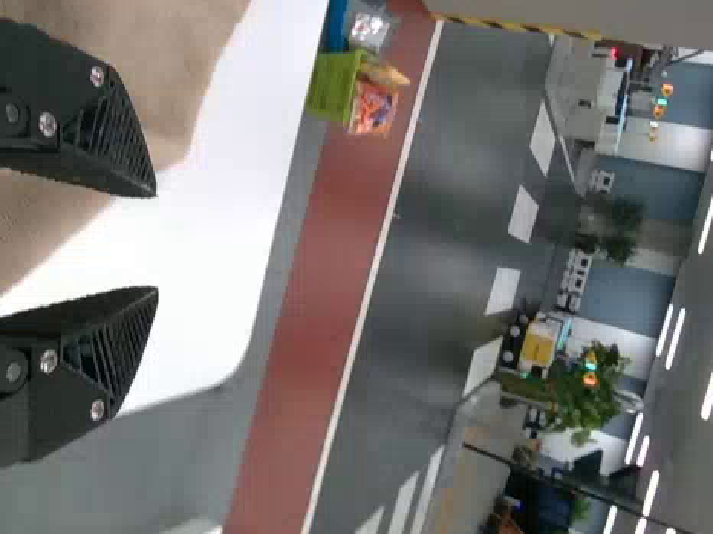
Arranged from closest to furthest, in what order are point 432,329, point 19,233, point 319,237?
point 19,233, point 319,237, point 432,329

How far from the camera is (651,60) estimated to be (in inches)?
392.64

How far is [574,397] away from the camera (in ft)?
27.739

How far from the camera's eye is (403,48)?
2.690 m

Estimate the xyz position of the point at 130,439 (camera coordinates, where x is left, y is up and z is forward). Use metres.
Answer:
(0.630, -0.484, 1.707)

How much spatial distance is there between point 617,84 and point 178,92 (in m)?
8.699

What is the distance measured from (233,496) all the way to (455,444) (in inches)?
175.00

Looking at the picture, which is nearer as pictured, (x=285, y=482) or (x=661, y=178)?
(x=285, y=482)

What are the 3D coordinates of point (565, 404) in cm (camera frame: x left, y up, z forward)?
(-288.4, -190.1, 836.4)

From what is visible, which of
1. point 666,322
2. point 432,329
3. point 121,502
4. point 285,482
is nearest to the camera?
point 121,502

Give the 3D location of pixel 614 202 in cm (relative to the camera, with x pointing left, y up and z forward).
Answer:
(-571.2, 143.4, 1321.3)

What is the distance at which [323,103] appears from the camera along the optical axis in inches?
78.63

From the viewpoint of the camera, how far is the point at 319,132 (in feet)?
7.229

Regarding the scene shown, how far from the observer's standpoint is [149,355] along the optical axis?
424 millimetres

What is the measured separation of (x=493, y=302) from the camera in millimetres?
6758

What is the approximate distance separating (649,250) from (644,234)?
350 mm

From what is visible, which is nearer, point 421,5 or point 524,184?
point 421,5

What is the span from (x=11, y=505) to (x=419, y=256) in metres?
2.754

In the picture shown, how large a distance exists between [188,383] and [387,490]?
444.9 centimetres

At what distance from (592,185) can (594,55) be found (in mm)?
7375

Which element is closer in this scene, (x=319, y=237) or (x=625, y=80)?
(x=319, y=237)

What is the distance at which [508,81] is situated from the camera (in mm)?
4747

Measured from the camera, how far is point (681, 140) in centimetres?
1252.4
